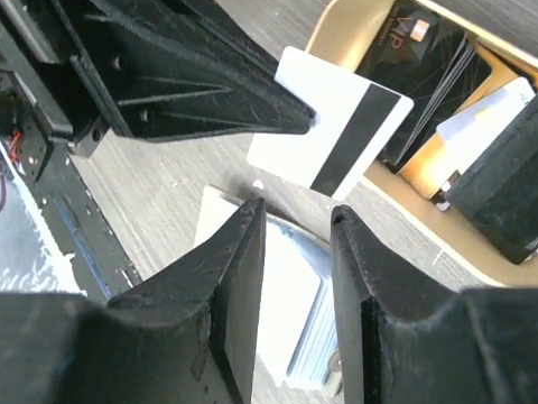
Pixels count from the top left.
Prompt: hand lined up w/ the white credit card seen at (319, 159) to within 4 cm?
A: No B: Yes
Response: A: No

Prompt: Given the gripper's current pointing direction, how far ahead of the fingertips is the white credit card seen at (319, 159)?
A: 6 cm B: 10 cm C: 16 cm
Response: A: 6 cm

